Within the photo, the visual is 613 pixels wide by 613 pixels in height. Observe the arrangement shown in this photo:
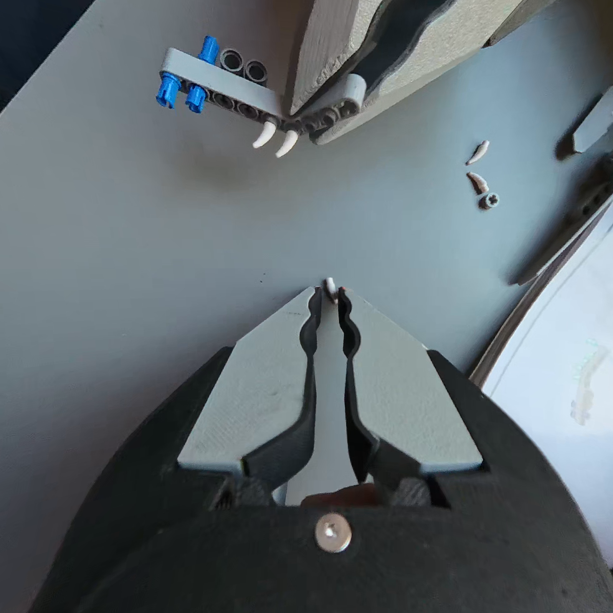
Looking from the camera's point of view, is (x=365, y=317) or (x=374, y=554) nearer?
(x=374, y=554)

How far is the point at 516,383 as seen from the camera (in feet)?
0.485

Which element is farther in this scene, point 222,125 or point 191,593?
point 222,125

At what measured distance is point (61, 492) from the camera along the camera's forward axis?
0.154m

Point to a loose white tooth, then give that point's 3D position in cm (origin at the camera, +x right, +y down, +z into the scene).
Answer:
[330, 286], at (1.3, -0.9, 15.3)

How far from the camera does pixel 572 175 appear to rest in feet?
0.516

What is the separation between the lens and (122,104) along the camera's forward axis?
5.74 inches

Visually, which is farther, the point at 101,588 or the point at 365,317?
the point at 365,317

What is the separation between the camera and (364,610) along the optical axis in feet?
0.130

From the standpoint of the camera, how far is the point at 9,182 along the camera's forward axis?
0.477 feet

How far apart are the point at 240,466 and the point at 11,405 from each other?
0.149m

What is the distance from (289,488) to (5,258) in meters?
0.169

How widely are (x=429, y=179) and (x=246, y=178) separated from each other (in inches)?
3.55

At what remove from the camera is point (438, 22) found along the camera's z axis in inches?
3.66

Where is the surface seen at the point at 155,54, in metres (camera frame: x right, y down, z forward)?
(-0.064, -0.109, 0.145)

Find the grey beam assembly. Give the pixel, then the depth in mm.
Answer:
(237, 93), 106 mm

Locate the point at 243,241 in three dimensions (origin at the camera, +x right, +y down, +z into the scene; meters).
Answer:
(-0.029, -0.030, 0.152)

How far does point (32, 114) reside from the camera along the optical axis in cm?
14.4

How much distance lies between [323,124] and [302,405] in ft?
0.291
